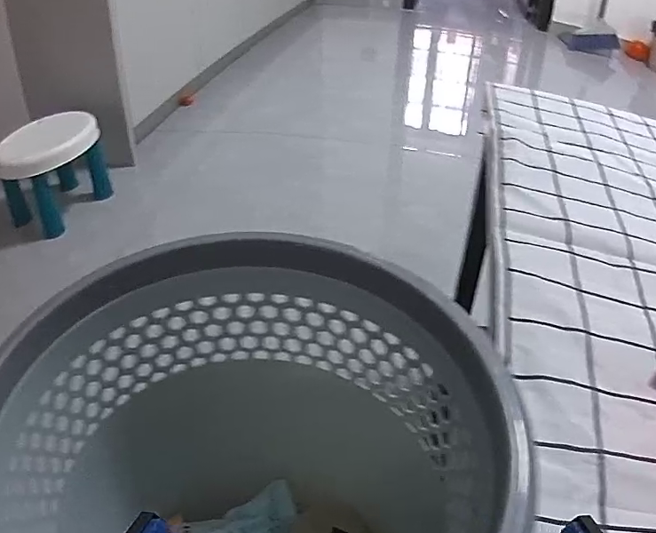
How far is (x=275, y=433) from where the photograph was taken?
37.7cm

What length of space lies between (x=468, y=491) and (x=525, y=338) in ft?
0.29

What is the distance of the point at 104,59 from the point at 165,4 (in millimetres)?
282

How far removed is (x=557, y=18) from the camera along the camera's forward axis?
266.1 cm

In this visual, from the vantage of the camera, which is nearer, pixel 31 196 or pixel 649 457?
pixel 649 457

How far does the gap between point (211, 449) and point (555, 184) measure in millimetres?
335

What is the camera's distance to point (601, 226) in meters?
0.36

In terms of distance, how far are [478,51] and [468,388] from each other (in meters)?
2.34

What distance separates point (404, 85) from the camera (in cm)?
183.3

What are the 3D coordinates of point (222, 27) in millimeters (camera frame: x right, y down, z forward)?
(-372, -848, 1760)

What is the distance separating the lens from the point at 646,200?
0.41 m

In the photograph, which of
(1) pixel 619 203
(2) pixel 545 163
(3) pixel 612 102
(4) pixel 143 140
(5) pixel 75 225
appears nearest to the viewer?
(1) pixel 619 203

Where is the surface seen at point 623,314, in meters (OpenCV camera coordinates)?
(0.178, 0.023, 0.294)

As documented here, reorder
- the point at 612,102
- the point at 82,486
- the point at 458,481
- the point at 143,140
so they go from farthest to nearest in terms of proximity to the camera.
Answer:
the point at 612,102 → the point at 143,140 → the point at 82,486 → the point at 458,481

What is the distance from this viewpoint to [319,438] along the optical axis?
0.37 m

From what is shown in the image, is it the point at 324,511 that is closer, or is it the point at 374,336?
the point at 374,336

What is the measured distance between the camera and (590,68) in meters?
2.29

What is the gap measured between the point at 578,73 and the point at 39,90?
6.989 feet

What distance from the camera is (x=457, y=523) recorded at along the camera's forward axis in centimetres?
23.9

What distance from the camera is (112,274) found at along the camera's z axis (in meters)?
0.29

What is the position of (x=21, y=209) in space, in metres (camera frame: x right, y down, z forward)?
(-0.732, -0.168, 1.164)

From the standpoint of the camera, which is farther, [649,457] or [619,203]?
[619,203]

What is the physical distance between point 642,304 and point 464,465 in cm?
16.3
